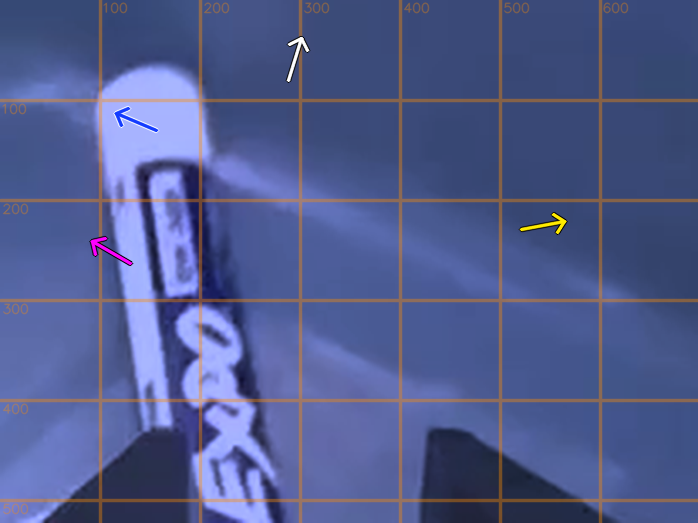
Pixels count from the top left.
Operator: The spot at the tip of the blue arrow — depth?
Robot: 0.165 metres or so.
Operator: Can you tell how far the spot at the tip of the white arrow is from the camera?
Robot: Depth: 0.171 metres.
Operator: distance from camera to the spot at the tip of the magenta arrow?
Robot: About 0.178 metres from the camera.
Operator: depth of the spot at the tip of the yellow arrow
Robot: It's about 0.181 metres away.
